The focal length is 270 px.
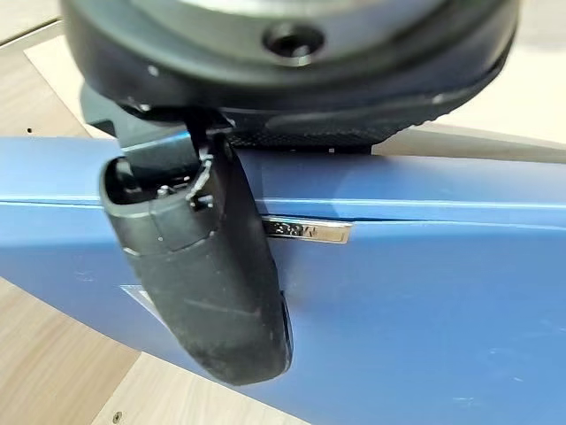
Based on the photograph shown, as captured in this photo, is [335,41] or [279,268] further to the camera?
[279,268]

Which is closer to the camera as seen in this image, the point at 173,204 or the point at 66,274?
the point at 173,204

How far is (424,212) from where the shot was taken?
0.067 m

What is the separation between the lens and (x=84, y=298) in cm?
13.7

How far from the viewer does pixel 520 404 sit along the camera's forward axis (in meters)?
0.138

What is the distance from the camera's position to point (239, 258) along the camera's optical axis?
0.061m

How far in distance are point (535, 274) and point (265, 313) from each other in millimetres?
77

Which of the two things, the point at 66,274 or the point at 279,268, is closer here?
the point at 279,268

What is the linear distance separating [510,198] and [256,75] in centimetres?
6.7

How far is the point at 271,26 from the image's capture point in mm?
41

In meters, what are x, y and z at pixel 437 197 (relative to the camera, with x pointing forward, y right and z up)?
(0.067, 0.039, 0.006)

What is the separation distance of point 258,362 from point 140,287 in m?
0.073

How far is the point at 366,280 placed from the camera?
0.086m

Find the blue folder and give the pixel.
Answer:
(425, 291)

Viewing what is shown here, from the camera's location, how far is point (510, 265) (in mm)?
75

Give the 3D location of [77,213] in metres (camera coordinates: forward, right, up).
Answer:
(0.090, -0.069, 0.002)

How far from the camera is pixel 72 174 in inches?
3.63

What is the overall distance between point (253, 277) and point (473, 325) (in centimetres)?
8.5
